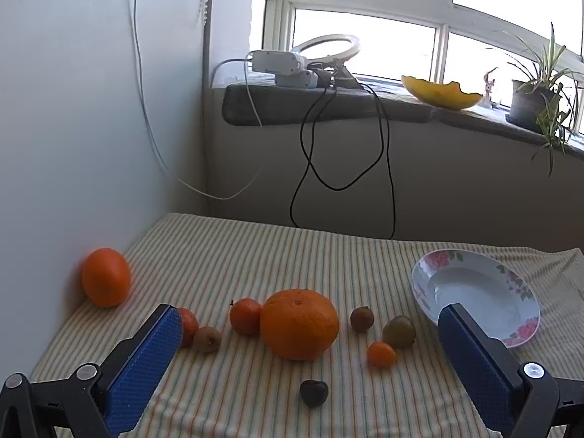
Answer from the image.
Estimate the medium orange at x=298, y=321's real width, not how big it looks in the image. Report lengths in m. Approximately 0.071 m.
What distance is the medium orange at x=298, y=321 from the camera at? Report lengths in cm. Approximately 24.9 cm.
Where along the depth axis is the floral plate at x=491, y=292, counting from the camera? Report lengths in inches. Approximately 13.7 in.
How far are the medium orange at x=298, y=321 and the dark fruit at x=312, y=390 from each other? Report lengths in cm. Approximately 6.1 cm.
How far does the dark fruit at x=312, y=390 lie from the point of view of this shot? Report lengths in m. Approximately 0.218 m.
